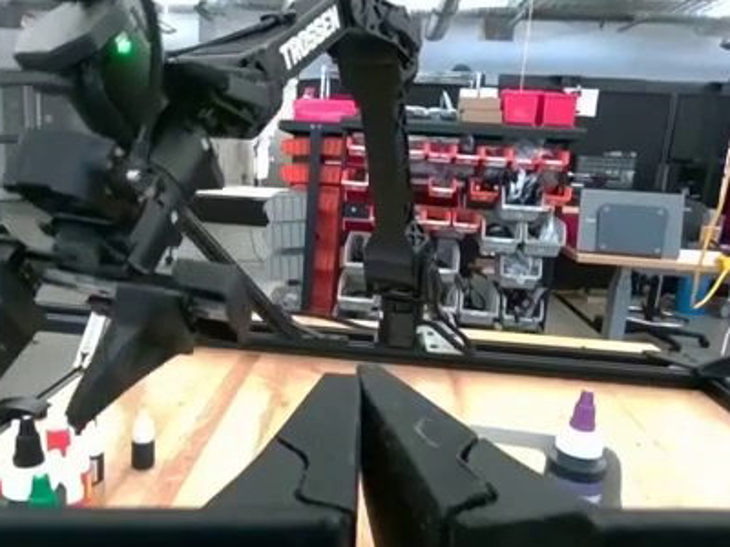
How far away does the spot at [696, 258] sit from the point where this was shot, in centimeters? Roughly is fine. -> 223 cm
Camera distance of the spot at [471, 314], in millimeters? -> 2321 mm
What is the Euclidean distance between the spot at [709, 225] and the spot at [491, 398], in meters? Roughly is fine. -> 2.08 m
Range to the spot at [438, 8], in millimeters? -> 4503 mm
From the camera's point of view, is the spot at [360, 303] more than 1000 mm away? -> Yes
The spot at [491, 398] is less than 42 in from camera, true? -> Yes
